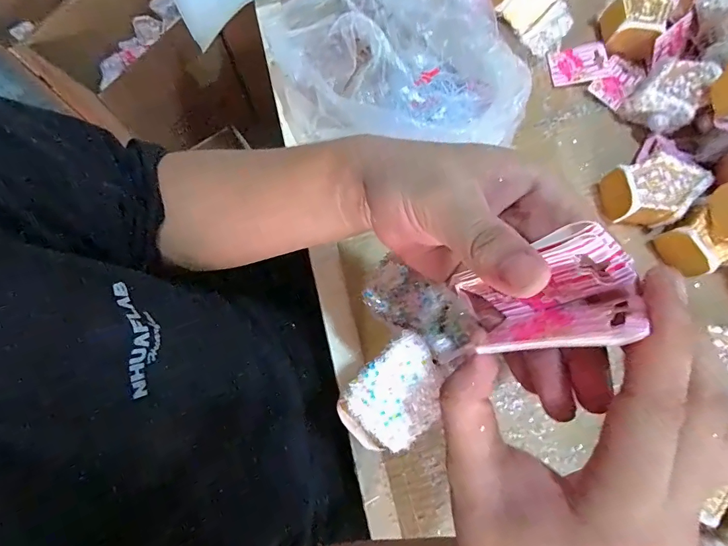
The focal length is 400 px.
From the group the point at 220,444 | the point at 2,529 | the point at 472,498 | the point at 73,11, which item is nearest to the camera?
the point at 472,498

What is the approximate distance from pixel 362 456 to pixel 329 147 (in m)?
0.278

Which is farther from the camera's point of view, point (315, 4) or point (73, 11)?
point (73, 11)

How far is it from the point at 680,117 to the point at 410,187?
391 mm

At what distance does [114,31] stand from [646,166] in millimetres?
1137

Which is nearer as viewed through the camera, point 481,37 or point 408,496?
point 408,496

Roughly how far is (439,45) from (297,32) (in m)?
0.156

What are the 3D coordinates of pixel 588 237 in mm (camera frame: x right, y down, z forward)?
(79, -12, 142)

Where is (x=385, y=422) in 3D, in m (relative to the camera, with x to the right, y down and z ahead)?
(0.012, 0.084, 0.224)

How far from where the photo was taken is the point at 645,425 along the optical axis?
5.23 inches

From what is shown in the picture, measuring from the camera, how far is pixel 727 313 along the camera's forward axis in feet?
1.323

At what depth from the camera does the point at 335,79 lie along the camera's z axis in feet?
1.441

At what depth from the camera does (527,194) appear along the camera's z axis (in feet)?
0.596

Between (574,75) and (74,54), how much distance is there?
1087 millimetres

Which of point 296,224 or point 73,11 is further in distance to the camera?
point 73,11

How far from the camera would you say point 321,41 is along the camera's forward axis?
43.6 cm

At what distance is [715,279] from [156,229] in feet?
1.746

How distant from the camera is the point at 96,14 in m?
0.916

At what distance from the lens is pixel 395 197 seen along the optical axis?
0.611ft

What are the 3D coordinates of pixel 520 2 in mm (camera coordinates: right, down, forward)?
(158, -273, 406)

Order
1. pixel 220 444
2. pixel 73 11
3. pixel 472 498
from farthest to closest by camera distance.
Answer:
pixel 73 11, pixel 220 444, pixel 472 498

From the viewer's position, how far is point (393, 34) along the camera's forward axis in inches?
18.65

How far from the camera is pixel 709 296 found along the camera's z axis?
0.409 metres
